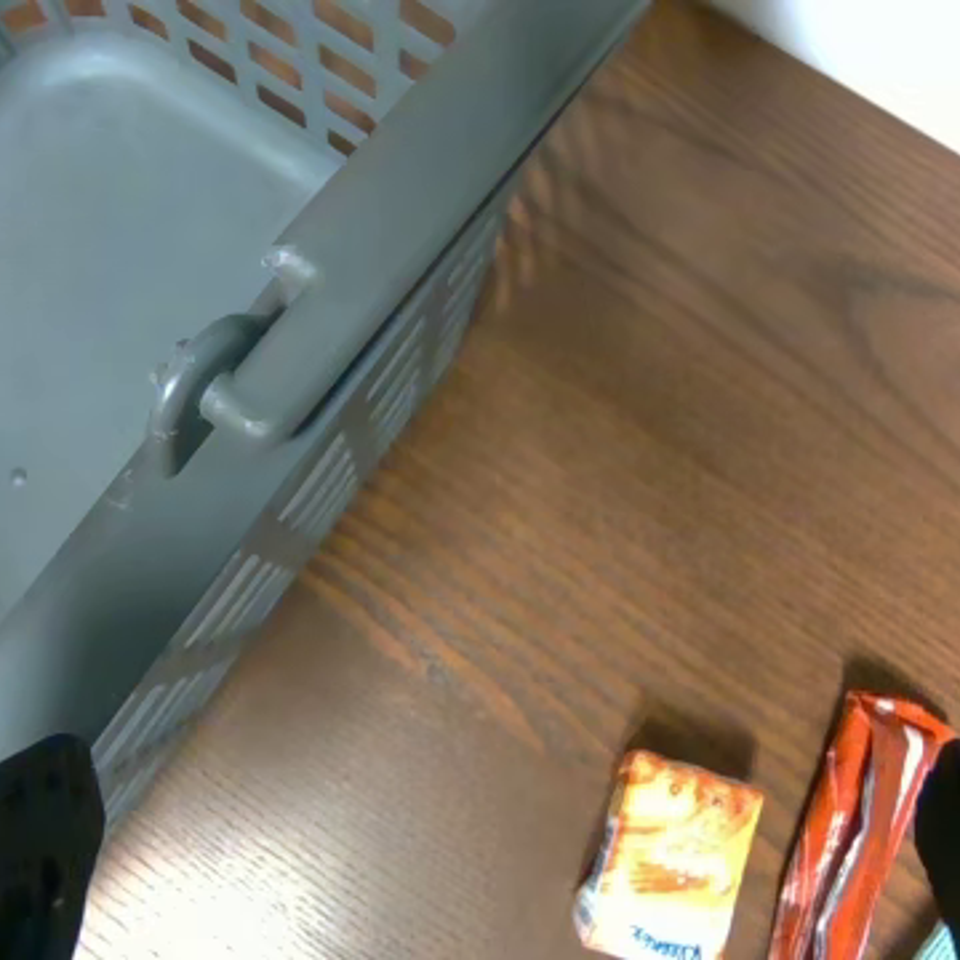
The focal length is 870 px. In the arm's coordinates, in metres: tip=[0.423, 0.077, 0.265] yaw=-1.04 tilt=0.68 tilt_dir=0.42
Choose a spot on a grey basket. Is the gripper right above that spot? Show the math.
Grey basket: at (30, 412)
Where the gripper would land: (441, 706)
Error right in the picture ≈ -0.160 m
Error up in the picture ≈ 0.109 m
Picture right, in the arm's axes = (cos(yaw), sin(yaw)) = (cos(-1.04), sin(-1.04)) = (0.506, -0.862)
Picture up, in the arm's axes = (-sin(yaw), cos(yaw)) = (0.862, 0.506)
Move = error right × picture right + error up × picture up = -0.160 × (0.506, -0.862) + 0.109 × (0.862, 0.506) = (0.013, 0.193) m
Goal = tip + move = (0.423, 0.077) + (0.013, 0.193) = (0.436, 0.270) m
Length of the move = √(0.013² + 0.193²) = 0.193 m
Lined up (within 0.02 m)? 0.193 ≥ 0.02, so no
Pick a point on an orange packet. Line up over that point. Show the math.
Orange packet: at (660, 894)
Where the gripper would land: (441, 706)
Error right in the picture ≈ 0.081 m
Error up in the picture ≈ -0.067 m
Picture right, in the arm's axes = (cos(yaw), sin(yaw)) = (cos(-1.04), sin(-1.04)) = (0.506, -0.862)
Picture up, in the arm's axes = (-sin(yaw), cos(yaw)) = (0.862, 0.506)
Move = error right × picture right + error up × picture up = 0.081 × (0.506, -0.862) + (-0.067) × (0.862, 0.506) = (-0.017, -0.104) m
Goal = tip + move = (0.423, 0.077) + (-0.017, -0.104) = (0.406, -0.027) m
Length of the move = √((-0.017)² + (-0.104)²) = 0.105 m
Lined up before moving (within 0.02 m)? 0.105 ≥ 0.02, so no
